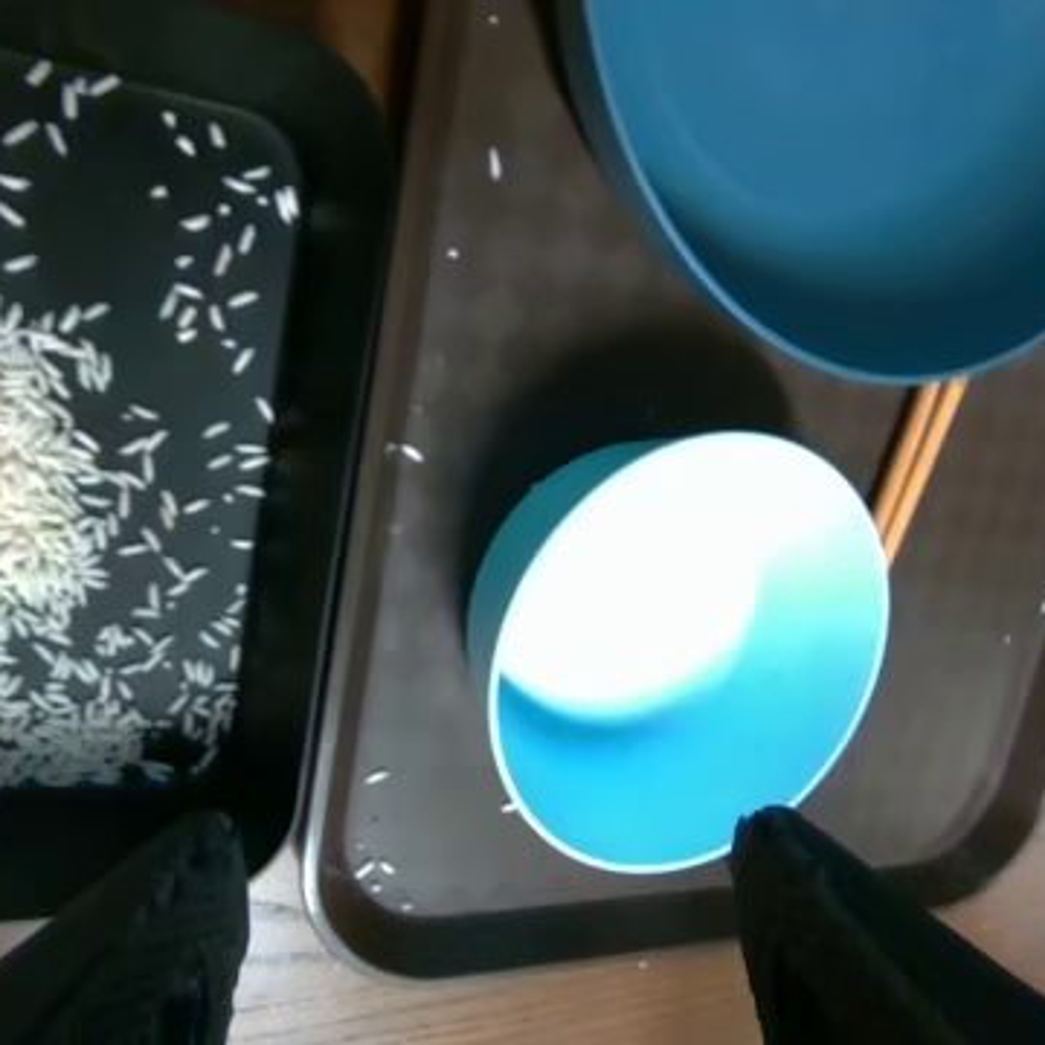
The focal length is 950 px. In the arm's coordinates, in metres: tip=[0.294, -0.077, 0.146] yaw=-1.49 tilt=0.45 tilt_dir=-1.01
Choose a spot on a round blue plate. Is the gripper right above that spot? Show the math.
Round blue plate: pixel (892, 164)
Going straight down, the gripper lands at: (230, 512)
Error right in the picture ≈ 0.195 m
Error up in the picture ≈ 0.093 m
Picture right, in the arm's axes = (cos(yaw), sin(yaw)) = (cos(-1.49), sin(-1.49)) = (0.081, -0.997)
Picture up, in the arm's axes = (-sin(yaw), cos(yaw)) = (0.997, 0.081)
Move = error right × picture right + error up × picture up = 0.195 × (0.081, -0.997) + 0.093 × (0.997, 0.081) = (0.109, -0.187) m
Goal = tip + move = (0.294, -0.077) + (0.109, -0.187) = (0.403, -0.264) m
Length of the move = √(0.109² + (-0.187)²) = 0.216 m
Lined up (within 0.02 m)? 0.216 ≥ 0.02, so no
